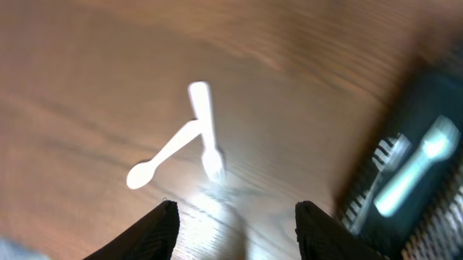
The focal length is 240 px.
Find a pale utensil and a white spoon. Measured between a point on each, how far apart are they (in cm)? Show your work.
Pale utensil: at (439, 141), depth: about 33.0 cm
White spoon: at (142, 172), depth: about 39.1 cm
Difference in the image plane: about 44.8 cm
Depth difference = 39.1 - 33.0 = 6.1 cm
Straight-line distance = sqrt(difference in the image plane^2 + depth difference^2) = sqrt(44.8^2 + 6.1^2) = 45.2 cm
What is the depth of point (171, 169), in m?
0.385
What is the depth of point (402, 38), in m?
0.334
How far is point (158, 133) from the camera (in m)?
0.385
